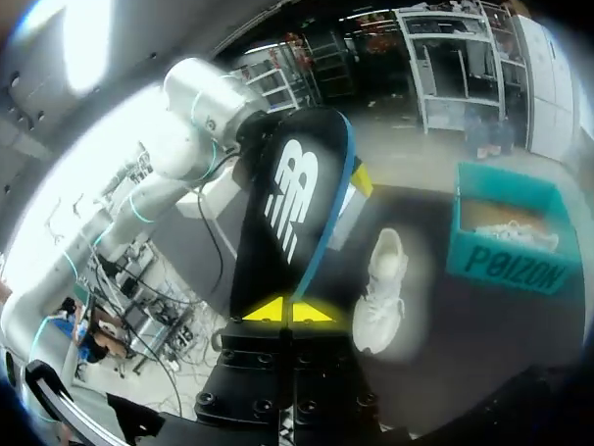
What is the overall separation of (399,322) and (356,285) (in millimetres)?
158

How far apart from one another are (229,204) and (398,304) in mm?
989

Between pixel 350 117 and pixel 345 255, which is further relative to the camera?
pixel 350 117

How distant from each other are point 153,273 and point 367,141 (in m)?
3.641

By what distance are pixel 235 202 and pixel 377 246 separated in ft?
2.800

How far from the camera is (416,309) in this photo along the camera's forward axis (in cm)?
39.9

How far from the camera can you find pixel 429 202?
59.8 centimetres

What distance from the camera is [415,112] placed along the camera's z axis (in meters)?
2.921

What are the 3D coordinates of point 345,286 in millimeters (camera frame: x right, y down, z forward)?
(130, 170, 524)

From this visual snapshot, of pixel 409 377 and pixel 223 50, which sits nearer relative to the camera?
pixel 409 377

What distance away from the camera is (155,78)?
2.940 meters

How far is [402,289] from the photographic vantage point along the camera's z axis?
44.9 cm

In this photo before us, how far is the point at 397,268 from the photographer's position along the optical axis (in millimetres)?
417

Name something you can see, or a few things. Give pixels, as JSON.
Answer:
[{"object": "teal shoebox", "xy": [513, 245]}, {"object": "insole", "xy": [291, 211]}]

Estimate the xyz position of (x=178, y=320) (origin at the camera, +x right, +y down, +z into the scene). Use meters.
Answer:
(-1.087, 0.904, 1.540)

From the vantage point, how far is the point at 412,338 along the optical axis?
35.4cm

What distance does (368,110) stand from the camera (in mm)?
3683

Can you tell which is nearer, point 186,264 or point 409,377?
point 409,377
